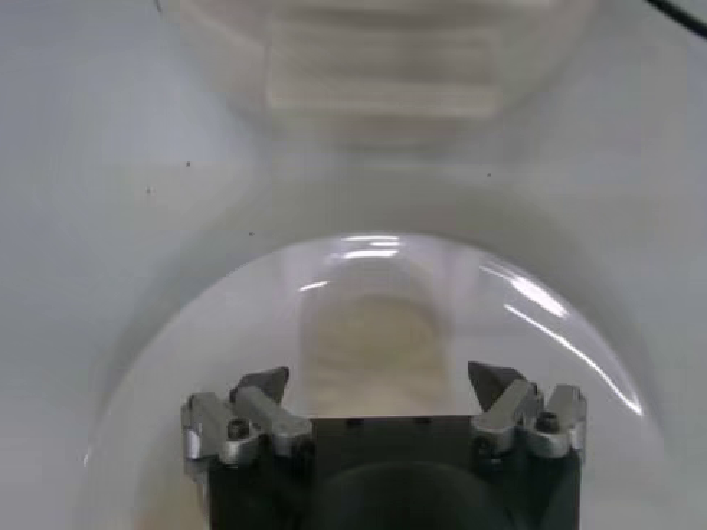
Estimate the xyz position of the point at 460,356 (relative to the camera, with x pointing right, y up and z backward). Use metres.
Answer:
(0.062, -0.053, -0.275)

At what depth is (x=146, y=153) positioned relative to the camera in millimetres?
304

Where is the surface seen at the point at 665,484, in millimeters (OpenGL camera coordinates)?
(172, -121, -251)

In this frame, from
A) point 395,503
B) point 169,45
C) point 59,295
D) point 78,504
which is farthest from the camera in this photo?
point 169,45

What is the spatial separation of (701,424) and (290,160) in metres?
0.298

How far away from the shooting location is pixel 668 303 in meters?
0.287

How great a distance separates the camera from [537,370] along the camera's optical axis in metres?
0.270

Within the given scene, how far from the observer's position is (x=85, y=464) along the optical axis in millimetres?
247

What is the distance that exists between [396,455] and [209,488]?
5.6cm

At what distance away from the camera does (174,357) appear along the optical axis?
0.261 m

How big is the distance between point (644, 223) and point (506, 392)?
0.611ft

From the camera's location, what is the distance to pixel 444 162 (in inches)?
11.96

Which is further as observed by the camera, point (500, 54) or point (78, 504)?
point (500, 54)

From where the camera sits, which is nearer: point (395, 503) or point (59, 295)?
point (395, 503)

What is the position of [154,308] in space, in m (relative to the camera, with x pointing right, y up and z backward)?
(-0.119, -0.026, -0.287)

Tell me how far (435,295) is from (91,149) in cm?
23.4

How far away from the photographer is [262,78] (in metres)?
0.311

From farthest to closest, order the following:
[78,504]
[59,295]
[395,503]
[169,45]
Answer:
[169,45] > [59,295] > [78,504] > [395,503]

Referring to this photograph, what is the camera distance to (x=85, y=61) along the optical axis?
0.315m

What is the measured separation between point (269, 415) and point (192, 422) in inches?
1.09

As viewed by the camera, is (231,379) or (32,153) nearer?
(231,379)

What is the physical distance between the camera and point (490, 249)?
0.293 m

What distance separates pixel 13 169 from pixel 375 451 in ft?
0.963
